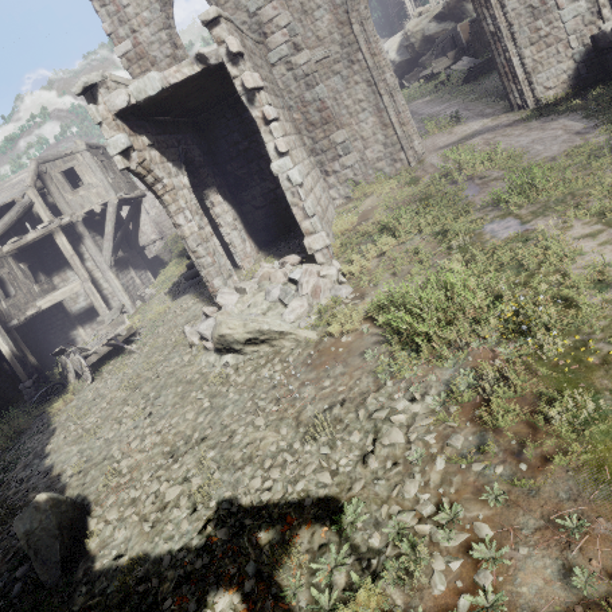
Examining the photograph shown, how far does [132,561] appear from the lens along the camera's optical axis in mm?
5448

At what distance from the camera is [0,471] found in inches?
402

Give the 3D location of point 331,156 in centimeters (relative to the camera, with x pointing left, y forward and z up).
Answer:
(-85, 1482, 527)

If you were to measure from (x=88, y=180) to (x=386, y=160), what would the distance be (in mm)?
13402

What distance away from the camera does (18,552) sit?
6889 mm

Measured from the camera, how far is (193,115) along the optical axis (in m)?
13.9

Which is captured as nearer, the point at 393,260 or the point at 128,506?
the point at 128,506

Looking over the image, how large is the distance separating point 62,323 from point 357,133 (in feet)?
53.3

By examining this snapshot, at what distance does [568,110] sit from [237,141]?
32.7ft

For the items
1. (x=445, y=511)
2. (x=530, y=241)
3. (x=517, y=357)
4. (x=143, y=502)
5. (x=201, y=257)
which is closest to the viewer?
(x=445, y=511)

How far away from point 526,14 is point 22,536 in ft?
58.1

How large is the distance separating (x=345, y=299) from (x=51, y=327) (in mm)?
17392

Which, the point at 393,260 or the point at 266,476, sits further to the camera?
the point at 393,260

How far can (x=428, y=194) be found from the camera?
11755 millimetres

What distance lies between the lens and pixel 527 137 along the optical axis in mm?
11762

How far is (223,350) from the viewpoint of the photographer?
895 centimetres

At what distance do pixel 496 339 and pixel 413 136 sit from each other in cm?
1091

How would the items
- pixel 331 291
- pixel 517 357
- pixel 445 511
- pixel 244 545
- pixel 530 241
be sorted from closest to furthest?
pixel 445 511, pixel 244 545, pixel 517 357, pixel 530 241, pixel 331 291

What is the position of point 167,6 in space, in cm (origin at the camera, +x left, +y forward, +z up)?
(472, 1336, 1026)

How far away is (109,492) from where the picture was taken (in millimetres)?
7065

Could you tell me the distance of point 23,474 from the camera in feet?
31.2

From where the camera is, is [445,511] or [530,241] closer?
[445,511]

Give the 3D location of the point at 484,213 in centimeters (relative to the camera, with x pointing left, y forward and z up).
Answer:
(-360, 911, 194)
